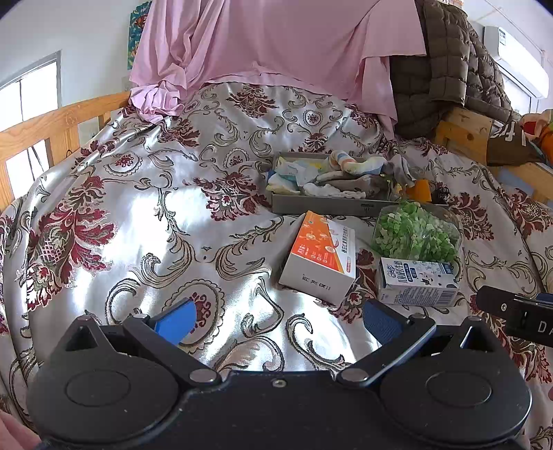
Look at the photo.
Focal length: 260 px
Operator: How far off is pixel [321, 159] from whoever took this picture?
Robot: It's about 64.5 centimetres away.
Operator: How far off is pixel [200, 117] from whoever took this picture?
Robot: It's about 64.5 centimetres away.
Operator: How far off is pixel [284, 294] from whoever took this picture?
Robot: It's about 28.2 centimetres away.
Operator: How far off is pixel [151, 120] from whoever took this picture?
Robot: It's about 60.0 centimetres away.
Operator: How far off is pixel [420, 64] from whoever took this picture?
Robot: It's about 67.4 centimetres away.
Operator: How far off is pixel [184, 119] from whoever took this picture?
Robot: It's about 65.9 centimetres away.
